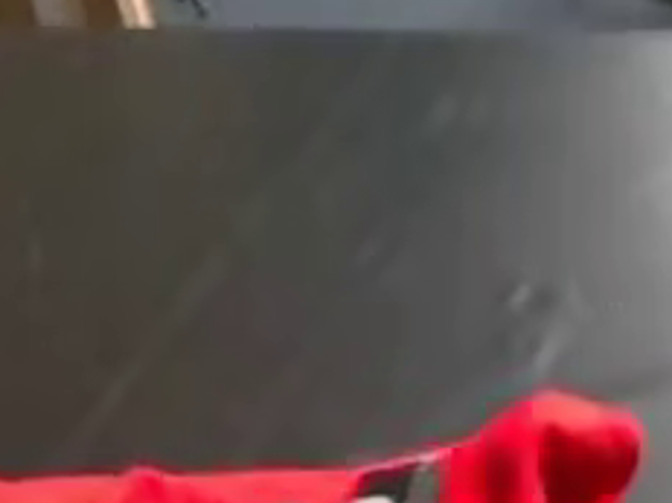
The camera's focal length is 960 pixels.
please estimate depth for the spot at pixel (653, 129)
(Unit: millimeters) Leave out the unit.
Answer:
397
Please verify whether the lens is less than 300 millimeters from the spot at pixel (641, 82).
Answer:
No
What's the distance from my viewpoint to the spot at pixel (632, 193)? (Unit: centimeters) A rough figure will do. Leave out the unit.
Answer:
35
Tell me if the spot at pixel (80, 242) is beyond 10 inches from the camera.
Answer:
Yes
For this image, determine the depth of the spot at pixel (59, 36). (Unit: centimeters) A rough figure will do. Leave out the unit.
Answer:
60
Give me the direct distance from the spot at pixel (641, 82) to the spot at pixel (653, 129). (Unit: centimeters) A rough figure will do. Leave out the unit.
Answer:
5
